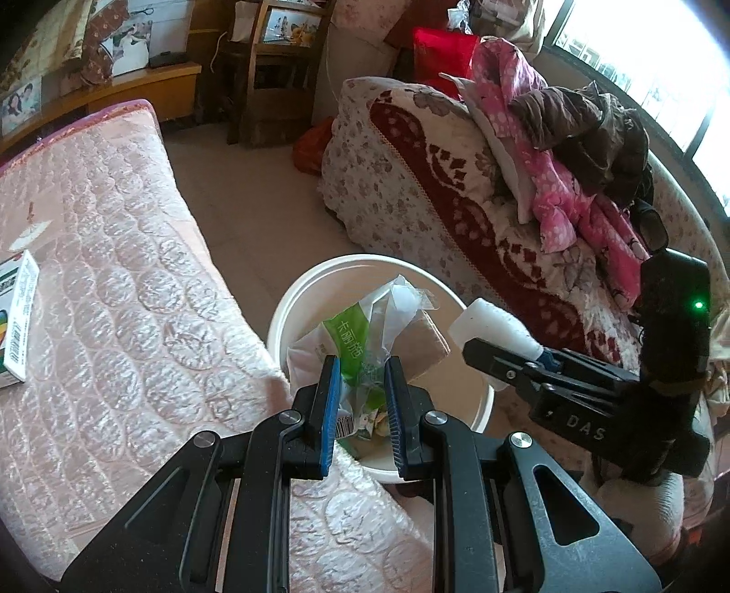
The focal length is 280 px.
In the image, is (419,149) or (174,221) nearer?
(174,221)

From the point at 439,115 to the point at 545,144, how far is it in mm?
236

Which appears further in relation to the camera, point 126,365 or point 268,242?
point 268,242

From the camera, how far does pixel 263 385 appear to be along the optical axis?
0.144m

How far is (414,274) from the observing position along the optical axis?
36.2cm

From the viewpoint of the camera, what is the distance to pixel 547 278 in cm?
44.7

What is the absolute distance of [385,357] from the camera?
0.398 feet

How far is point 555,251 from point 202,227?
946 millimetres

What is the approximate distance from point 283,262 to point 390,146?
1.415 feet

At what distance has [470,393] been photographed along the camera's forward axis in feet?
1.064

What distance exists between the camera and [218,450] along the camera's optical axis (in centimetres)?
6.1

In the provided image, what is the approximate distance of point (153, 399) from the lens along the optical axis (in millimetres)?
115

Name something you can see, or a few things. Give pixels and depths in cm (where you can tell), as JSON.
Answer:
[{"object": "green-white medicine box", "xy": [18, 315]}, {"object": "pink quilted bed", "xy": [114, 297]}, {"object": "white trash bin", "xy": [292, 310], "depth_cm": 28.3}, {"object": "wooden chair", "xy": [269, 69], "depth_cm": 93.3}]

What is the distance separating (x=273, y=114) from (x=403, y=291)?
127.3 cm

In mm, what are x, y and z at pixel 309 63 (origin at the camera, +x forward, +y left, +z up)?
(965, 247, 1109)

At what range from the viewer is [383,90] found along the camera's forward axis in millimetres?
534

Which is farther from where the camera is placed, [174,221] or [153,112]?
[153,112]

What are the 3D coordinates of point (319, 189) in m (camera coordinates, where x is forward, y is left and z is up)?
(0.912, 0.144, 0.374)
